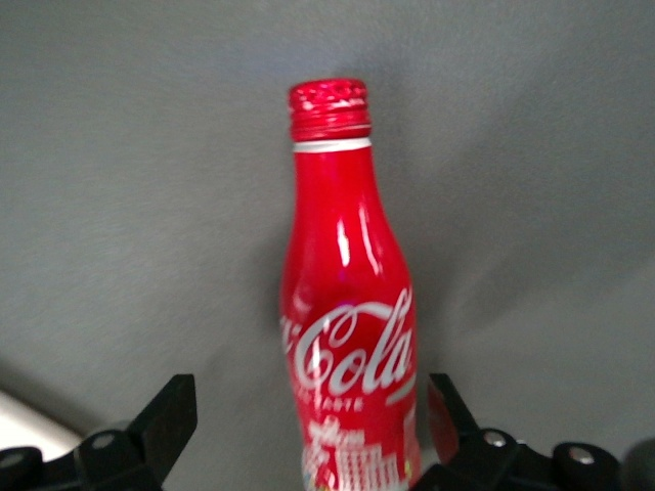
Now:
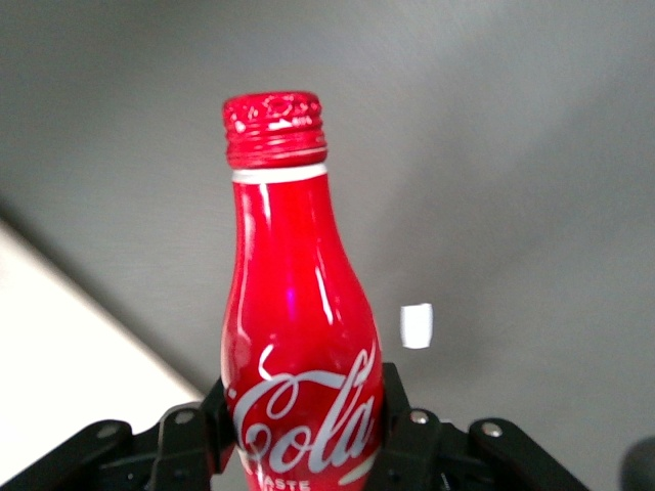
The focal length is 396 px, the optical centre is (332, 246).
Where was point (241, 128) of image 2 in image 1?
moved
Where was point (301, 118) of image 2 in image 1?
moved
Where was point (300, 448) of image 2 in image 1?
moved
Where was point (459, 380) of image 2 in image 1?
hidden
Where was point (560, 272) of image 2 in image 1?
[539, 207]
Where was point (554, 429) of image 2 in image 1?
[542, 427]
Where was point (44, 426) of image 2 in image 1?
out of view
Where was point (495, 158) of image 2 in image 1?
[428, 30]
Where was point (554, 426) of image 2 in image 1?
[541, 423]
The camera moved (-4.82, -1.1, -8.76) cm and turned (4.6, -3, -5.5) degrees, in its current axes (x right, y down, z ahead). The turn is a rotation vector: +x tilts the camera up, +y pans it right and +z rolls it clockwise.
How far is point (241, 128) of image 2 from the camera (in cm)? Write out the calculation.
In image 1: it moved, so can't triangulate
Estimated depth ≈ 10.2 cm
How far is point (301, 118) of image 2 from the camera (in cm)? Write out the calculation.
In image 1: it moved, so can't triangulate
Estimated depth ≈ 10.2 cm
